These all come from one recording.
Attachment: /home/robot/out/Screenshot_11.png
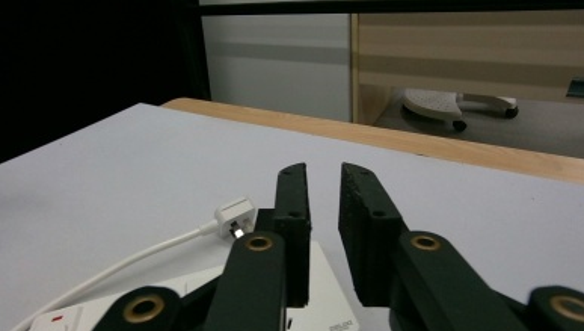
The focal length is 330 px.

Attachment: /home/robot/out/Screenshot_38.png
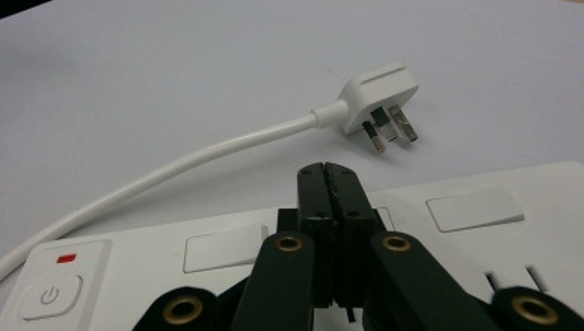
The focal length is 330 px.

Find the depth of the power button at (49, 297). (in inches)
4.2
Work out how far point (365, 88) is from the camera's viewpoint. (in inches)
6.0
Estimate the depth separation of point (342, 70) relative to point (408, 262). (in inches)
6.4
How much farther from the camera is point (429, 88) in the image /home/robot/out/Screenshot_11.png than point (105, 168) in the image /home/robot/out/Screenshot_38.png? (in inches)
46.7
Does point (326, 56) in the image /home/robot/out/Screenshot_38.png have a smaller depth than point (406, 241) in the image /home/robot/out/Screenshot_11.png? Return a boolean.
False
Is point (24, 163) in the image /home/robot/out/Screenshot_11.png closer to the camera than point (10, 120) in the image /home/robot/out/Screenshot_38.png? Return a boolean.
False
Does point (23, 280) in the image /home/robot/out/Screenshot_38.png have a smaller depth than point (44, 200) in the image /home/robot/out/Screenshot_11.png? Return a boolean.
True
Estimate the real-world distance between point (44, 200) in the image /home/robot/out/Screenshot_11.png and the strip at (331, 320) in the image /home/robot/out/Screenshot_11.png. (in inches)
15.2
